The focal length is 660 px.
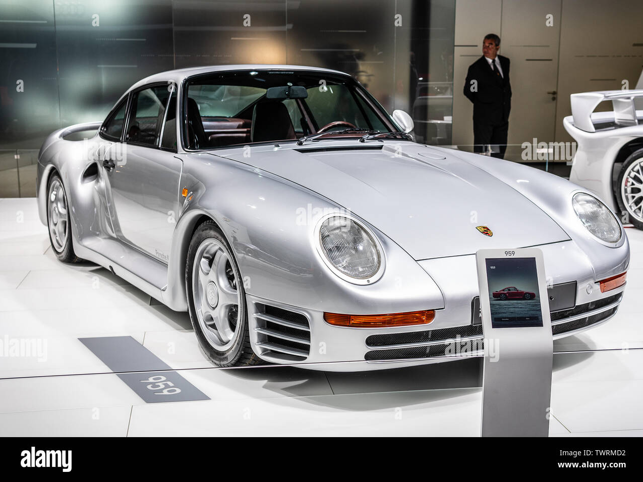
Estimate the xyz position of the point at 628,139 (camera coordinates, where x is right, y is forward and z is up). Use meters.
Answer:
(2.51, 5.36, 0.83)

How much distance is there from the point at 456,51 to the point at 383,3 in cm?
193

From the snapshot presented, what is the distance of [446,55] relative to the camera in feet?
29.9

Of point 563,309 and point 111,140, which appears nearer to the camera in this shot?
point 563,309

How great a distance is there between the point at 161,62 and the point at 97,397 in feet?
25.1

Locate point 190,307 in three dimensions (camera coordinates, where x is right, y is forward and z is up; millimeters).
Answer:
(-561, 2816, -287)

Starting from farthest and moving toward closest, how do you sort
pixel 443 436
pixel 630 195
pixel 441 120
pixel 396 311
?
pixel 441 120 > pixel 630 195 > pixel 396 311 > pixel 443 436

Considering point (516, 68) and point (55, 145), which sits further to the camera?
point (516, 68)

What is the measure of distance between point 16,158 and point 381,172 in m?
6.58

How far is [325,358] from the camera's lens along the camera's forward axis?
219 cm

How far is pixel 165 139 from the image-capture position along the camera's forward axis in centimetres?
329

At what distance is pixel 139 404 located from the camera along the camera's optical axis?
1.58 meters

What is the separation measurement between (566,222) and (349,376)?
3.48ft

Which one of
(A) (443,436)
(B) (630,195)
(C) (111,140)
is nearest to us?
(A) (443,436)

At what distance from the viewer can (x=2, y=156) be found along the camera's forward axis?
820 cm

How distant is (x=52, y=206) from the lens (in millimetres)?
4560

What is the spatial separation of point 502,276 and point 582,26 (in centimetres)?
1033

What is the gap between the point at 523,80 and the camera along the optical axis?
10.6 metres

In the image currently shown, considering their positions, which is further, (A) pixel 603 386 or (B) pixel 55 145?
(B) pixel 55 145

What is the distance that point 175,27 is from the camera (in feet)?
28.0

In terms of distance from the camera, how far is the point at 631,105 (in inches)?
212

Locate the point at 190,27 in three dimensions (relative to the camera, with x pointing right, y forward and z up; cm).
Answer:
(-171, 856, 279)

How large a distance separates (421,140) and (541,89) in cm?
259
